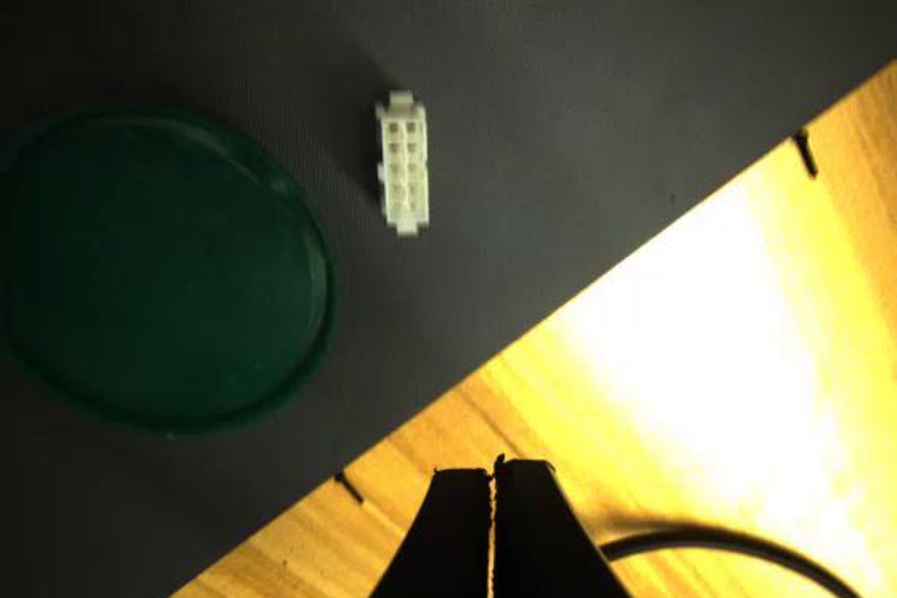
Input: What does the terminal measure lengthwise, in centimeters? Leave out the unit.
Output: 3.1
Input: How broad is the terminal, in centimeters? Leave out the unit.
Output: 1.0
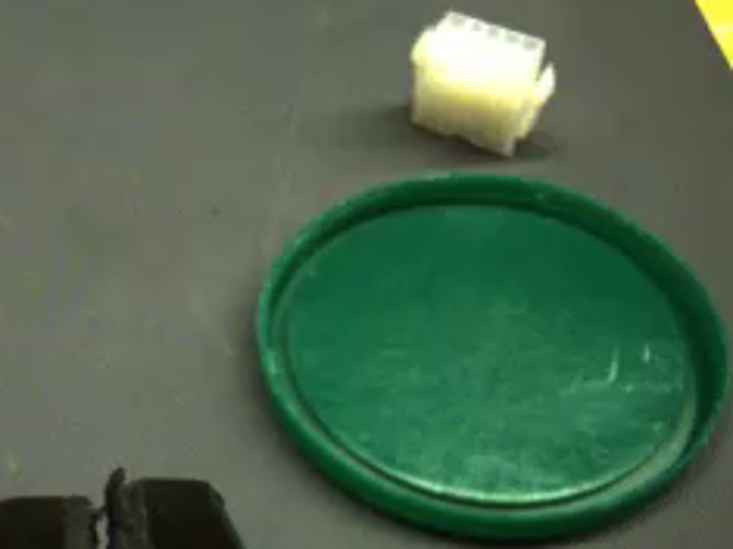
Input: How broad is the white terminal, in centimeters? Leave out the unit.
Output: 2.7
